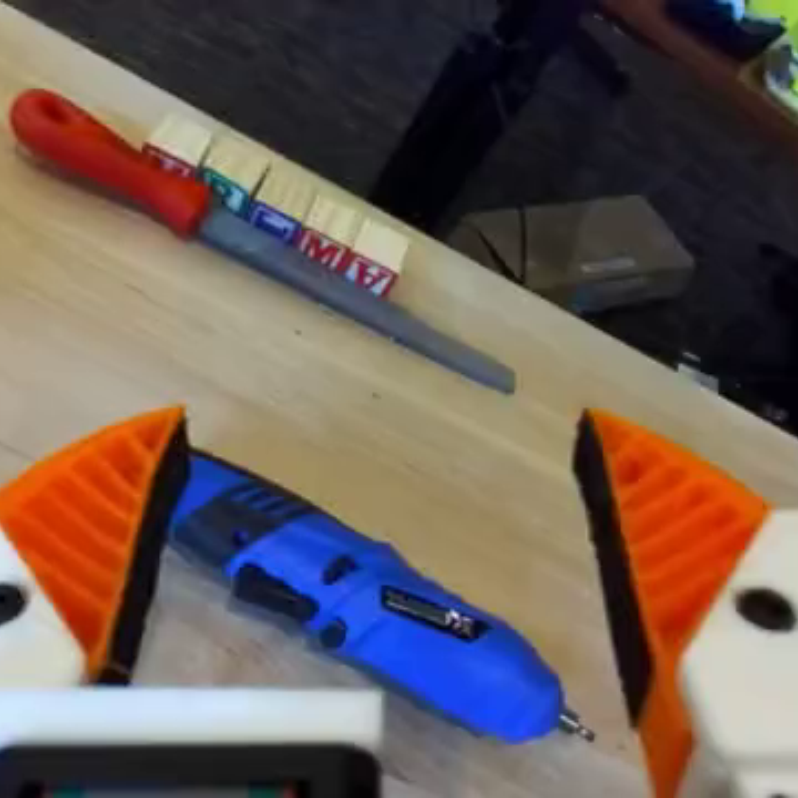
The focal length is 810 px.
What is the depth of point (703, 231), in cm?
241.8
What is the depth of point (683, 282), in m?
2.133
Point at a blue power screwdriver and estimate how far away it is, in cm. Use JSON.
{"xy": [302, 566], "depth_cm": 32.7}
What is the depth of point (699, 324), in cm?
216.2
